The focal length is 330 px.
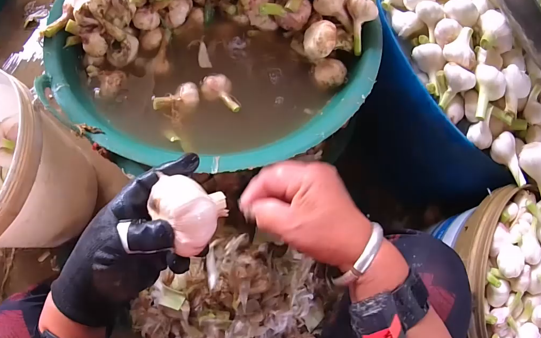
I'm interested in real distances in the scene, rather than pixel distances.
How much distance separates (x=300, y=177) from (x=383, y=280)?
10.4cm

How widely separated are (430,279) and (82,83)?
53.4 cm

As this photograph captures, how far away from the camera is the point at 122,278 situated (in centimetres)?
23.7

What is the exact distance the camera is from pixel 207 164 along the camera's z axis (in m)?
0.384

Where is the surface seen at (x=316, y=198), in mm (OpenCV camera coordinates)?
(35, 21, 247)

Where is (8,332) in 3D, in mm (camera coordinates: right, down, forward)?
(-262, 166, 223)

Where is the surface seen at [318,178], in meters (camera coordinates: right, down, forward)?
(0.037, 0.007, 0.252)

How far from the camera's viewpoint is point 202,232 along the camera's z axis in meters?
0.234

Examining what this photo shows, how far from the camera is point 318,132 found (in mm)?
418

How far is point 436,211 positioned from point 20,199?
0.841 m

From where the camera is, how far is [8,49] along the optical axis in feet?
2.480

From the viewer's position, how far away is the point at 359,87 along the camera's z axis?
0.441 m

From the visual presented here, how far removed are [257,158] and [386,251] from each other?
0.206m

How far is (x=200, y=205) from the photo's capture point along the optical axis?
23.2 centimetres

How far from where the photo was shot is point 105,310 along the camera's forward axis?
232 mm

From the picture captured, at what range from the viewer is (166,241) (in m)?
0.229
